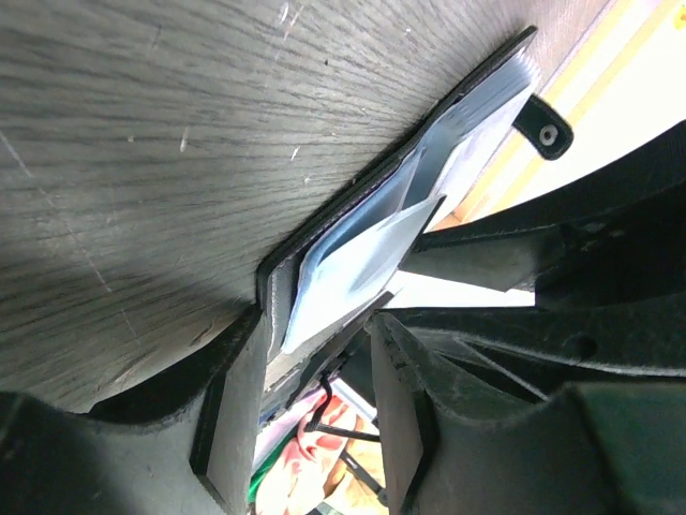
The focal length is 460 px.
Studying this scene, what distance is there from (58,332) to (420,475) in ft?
0.20

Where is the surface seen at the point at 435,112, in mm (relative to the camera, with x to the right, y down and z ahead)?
(32, -51, 163)

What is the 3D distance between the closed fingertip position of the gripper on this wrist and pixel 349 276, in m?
0.03

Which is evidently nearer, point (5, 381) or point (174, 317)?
point (5, 381)

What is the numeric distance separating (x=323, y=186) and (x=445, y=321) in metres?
0.08

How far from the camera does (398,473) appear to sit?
3.64 inches

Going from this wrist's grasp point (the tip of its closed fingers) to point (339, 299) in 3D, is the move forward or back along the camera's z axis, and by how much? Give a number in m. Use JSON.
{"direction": "forward", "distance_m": 0.035}

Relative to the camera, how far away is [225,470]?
88mm

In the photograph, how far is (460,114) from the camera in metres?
0.17

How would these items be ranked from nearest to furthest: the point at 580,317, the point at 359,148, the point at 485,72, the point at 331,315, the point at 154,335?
the point at 154,335
the point at 359,148
the point at 580,317
the point at 485,72
the point at 331,315

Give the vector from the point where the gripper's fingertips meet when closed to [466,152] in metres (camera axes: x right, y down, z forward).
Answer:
(0.057, -0.060, 0.036)

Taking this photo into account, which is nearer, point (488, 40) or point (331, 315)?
point (488, 40)

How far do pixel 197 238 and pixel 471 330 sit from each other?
0.366 feet

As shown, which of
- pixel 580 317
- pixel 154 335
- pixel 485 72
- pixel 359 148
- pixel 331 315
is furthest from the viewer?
pixel 331 315

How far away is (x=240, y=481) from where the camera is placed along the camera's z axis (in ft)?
0.34

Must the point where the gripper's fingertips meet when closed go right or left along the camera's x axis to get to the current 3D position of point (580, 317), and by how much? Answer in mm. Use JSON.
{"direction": "right", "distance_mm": 83}

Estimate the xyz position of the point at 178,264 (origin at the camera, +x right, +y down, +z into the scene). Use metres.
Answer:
(-0.031, 0.001, 0.086)

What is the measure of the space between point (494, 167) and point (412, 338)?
405mm

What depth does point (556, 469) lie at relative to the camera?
0.124ft

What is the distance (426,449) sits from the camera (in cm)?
6.9

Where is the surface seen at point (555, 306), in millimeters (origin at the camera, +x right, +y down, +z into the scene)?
(90, 21, 200)

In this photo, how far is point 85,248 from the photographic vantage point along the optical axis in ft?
0.20

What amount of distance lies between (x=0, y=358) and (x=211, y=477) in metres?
0.04

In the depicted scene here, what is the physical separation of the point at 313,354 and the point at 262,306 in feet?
0.75

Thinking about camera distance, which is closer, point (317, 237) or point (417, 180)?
point (317, 237)

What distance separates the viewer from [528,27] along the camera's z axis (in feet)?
0.65

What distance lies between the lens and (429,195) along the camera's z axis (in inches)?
6.77
